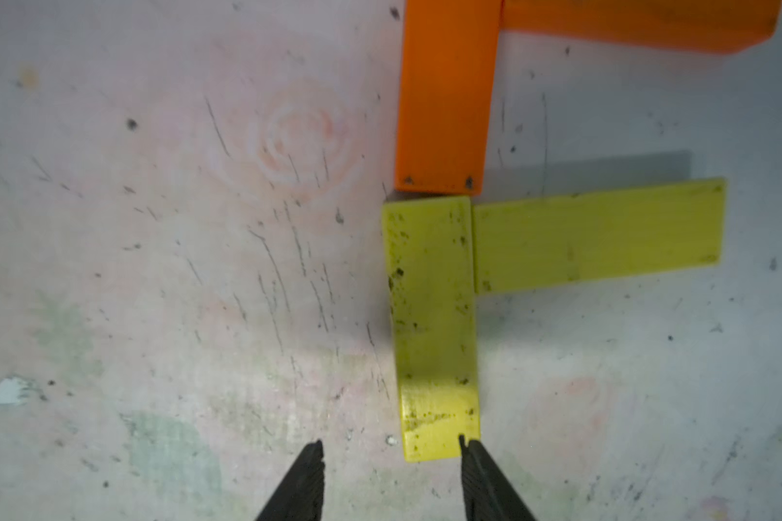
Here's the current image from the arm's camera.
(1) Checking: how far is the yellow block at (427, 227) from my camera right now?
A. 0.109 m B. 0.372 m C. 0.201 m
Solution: A.
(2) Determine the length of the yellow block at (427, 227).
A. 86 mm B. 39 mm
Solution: A.
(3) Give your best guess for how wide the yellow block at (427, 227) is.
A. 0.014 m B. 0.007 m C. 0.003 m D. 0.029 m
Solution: D.
